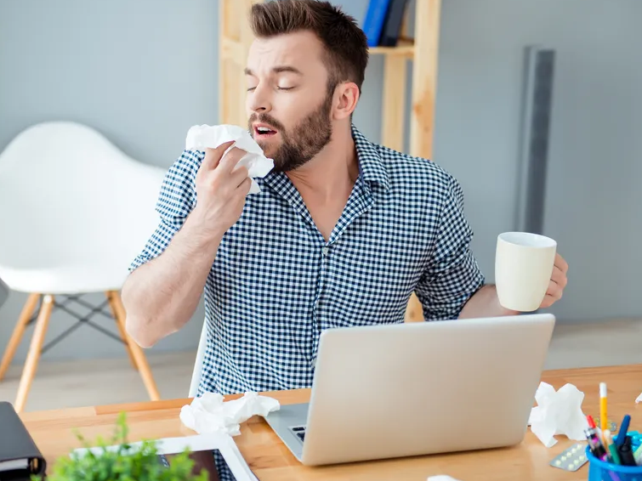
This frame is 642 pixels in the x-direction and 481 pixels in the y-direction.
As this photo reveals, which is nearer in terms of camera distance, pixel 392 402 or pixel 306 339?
pixel 392 402

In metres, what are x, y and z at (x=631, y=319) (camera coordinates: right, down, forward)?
(1.27, 0.32, 3.91)

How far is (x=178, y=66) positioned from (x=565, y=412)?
219 cm

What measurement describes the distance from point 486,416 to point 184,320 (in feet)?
1.86

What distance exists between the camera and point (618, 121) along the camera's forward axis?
373 cm

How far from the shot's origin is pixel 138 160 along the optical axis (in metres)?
3.20

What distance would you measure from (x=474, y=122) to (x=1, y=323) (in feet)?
6.05

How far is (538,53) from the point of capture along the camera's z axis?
3525mm

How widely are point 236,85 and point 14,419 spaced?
2.08 m

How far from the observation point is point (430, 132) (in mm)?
2985

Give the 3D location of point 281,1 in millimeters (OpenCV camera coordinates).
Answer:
(-72, -434, 1709)

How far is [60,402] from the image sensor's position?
285cm

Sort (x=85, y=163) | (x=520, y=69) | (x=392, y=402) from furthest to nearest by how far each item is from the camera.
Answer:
(x=520, y=69) → (x=85, y=163) → (x=392, y=402)

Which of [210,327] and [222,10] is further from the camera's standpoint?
[222,10]

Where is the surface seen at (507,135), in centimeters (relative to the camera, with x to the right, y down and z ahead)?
(71, -40, 361)

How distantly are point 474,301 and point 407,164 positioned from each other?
0.28 meters

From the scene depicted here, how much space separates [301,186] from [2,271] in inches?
49.2

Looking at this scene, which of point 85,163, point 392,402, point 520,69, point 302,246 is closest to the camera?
point 392,402

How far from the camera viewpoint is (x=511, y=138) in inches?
142

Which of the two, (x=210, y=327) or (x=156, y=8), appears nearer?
(x=210, y=327)

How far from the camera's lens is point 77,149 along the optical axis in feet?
9.92

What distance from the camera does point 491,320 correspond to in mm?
1163

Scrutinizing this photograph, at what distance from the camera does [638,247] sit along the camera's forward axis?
12.7ft
